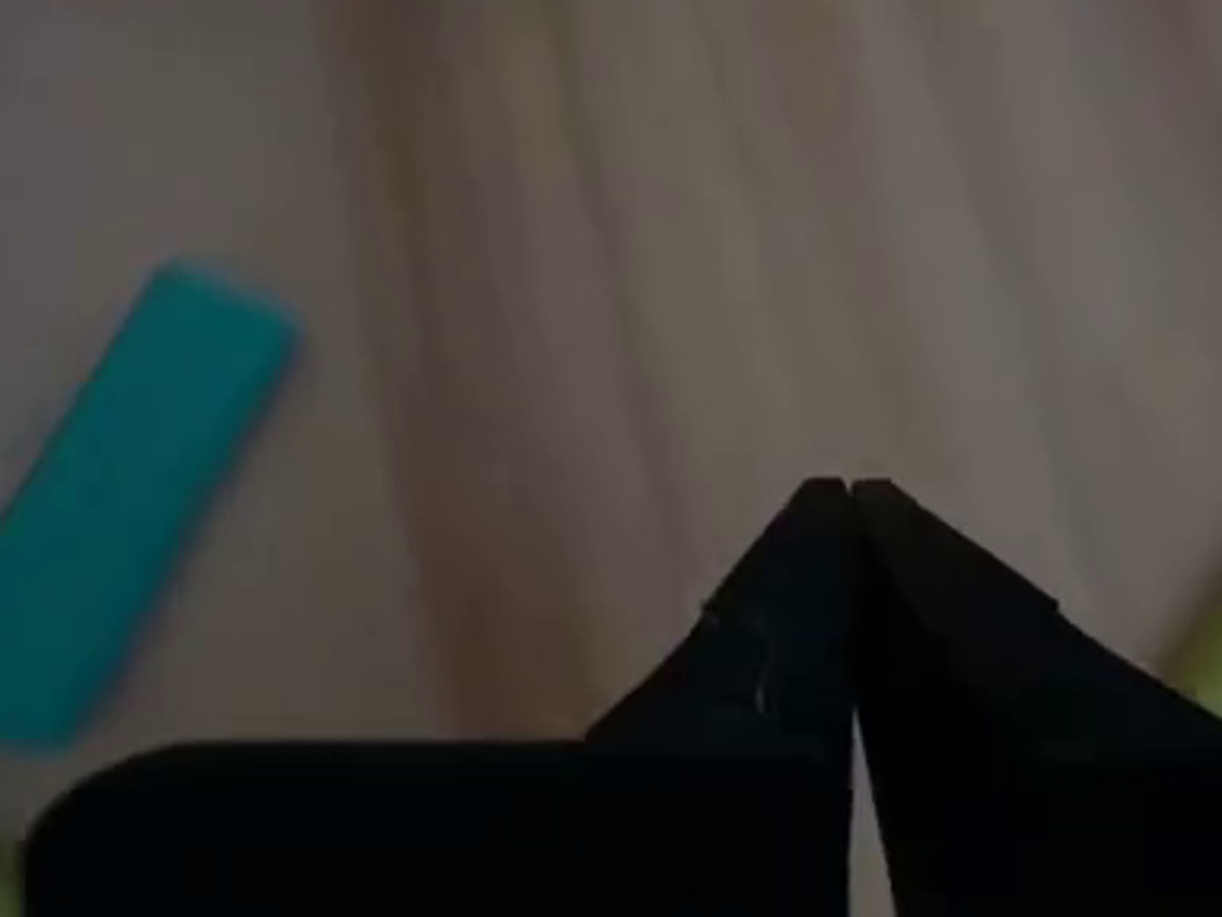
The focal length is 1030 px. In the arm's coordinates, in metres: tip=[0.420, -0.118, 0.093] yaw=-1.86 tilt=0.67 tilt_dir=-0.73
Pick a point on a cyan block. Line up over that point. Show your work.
Cyan block: at (100, 546)
Where the gripper would land: (633, 561)
Error right in the image: about -0.089 m
Error up in the image: about 0.001 m
Image right, in the arm's axes = (cos(yaw), sin(yaw)) = (cos(-1.86), sin(-1.86)) = (-0.285, -0.958)
Image up, in the arm's axes = (-sin(yaw), cos(yaw)) = (0.958, -0.285)
Move = error right * image right + error up * image up = -0.089 * (-0.285, -0.958) + 0.001 * (0.958, -0.285) = (0.026, 0.085) m
Goal = tip + move = (0.420, -0.118) + (0.026, 0.085) = (0.446, -0.033) m
Distance to move = sqrt(0.026^2 + 0.085^2) = 0.089 m
Lined up already (within 0.02 m)? 0.089 >= 0.02, so no
